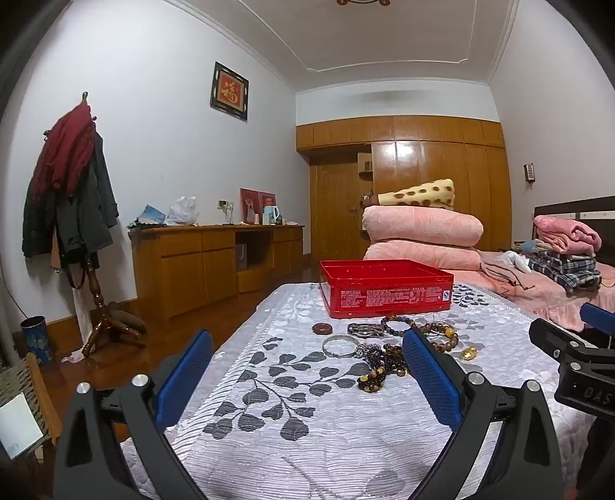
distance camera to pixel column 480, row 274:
92.1 centimetres
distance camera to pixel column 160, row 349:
110.3 centimetres
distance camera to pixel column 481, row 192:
270.7 centimetres
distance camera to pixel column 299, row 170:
392.8 centimetres
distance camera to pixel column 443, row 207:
110.6 centimetres
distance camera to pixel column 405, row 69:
258.7 centimetres
